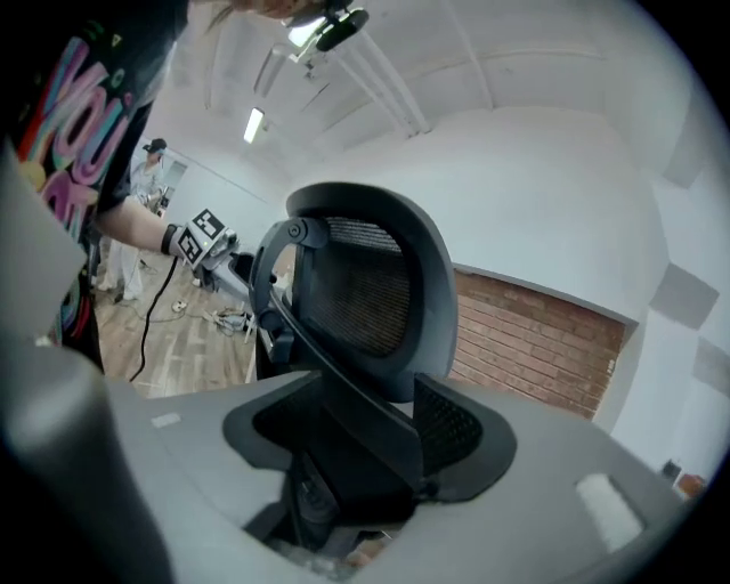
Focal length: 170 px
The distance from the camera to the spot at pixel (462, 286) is ninety-three centimetres.
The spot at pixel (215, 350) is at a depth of one hundred twenty-six centimetres.
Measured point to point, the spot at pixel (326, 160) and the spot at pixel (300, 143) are fifty-seven centimetres apart.
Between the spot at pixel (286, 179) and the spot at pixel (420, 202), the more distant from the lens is the spot at pixel (286, 179).
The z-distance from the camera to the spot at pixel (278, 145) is two hundred fifty-nine centimetres.
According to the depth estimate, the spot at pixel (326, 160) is two hundred sixty-eight centimetres from the camera.
